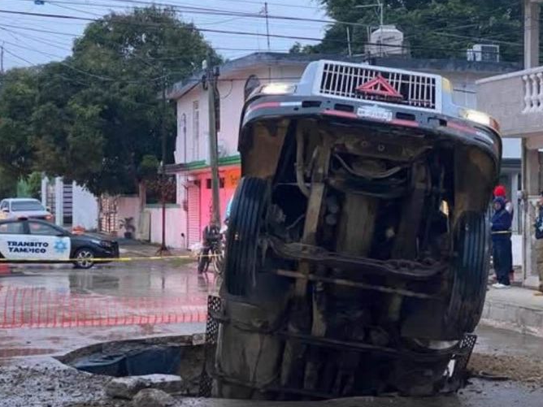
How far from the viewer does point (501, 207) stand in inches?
668

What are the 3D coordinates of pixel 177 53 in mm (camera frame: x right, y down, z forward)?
(-4041, -6480, 42385)

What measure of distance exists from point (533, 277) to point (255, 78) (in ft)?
44.6

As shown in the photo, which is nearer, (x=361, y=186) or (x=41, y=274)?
(x=361, y=186)

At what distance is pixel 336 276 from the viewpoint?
7.45m

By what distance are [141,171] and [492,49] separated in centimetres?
1471

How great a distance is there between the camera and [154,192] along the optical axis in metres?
40.1

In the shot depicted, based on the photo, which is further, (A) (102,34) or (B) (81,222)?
(B) (81,222)

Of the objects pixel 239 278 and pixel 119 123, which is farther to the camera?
pixel 119 123

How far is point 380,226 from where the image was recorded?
293 inches

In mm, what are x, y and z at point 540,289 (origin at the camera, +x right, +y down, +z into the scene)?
(4300, 1380, 15520)

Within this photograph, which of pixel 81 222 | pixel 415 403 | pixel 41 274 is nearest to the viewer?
pixel 415 403

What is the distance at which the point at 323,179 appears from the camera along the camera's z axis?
7.12 metres

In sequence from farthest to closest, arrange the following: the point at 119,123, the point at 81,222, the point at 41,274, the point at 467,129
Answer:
1. the point at 81,222
2. the point at 119,123
3. the point at 41,274
4. the point at 467,129

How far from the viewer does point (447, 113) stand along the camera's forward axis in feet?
23.0

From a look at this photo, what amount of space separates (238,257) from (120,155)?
31.5 metres

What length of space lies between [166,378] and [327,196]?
10.4 ft

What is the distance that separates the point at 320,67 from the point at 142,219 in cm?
3279

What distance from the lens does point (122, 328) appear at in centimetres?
1324

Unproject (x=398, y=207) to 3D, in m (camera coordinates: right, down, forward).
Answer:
(0.96, 0.03, 7.34)

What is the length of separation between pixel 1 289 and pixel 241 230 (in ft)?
44.4

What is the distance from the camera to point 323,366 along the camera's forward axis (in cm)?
835

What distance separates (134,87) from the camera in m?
37.2
